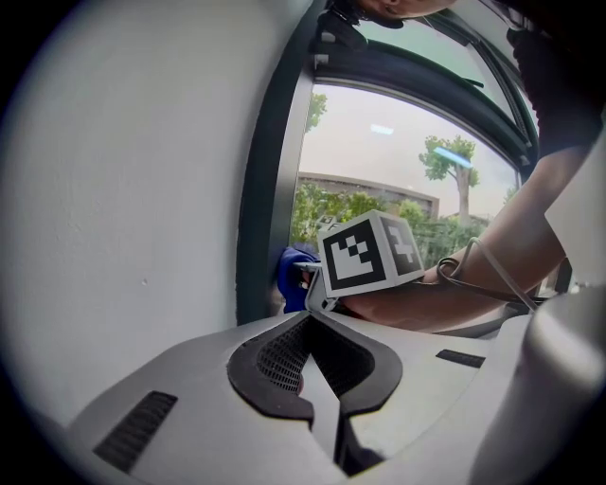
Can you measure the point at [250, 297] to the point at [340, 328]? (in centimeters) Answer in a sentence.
The Euclidean distance from the point at [250, 297] to the point at [340, 328] measures 16.3 cm.
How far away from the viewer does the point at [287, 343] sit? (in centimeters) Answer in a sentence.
The depth of the point at [287, 343] is 7.6 cm.
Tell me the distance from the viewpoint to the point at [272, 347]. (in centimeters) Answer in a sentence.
The point at [272, 347] appears at a camera distance of 6.4 cm.
